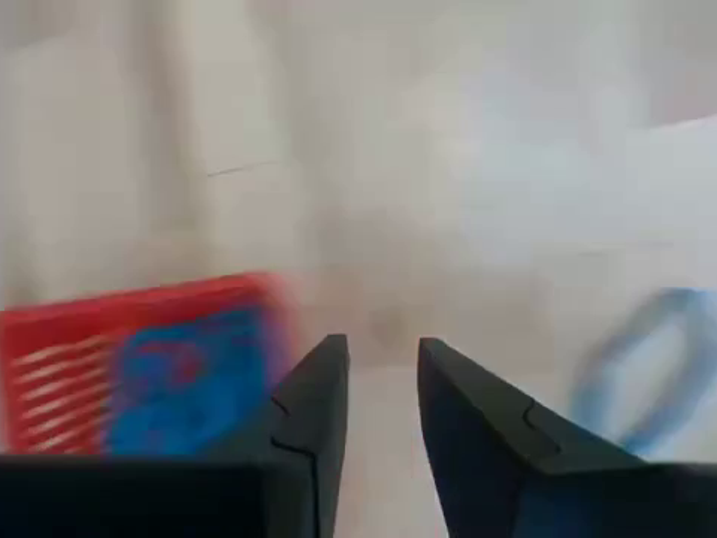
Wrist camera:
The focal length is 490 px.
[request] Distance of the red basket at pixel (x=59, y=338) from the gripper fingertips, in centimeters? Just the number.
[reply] 15.0
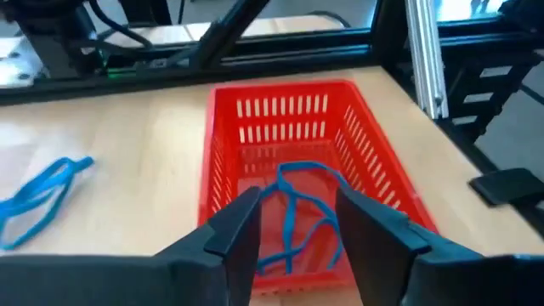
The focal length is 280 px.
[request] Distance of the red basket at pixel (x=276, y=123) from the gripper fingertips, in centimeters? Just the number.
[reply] 13.2
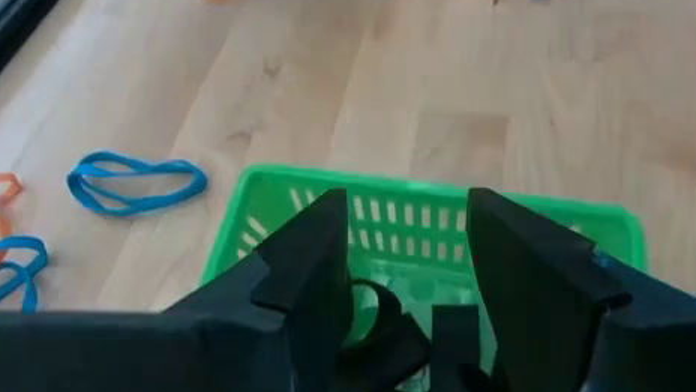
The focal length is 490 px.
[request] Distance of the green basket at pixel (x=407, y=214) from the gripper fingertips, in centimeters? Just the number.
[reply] 8.9
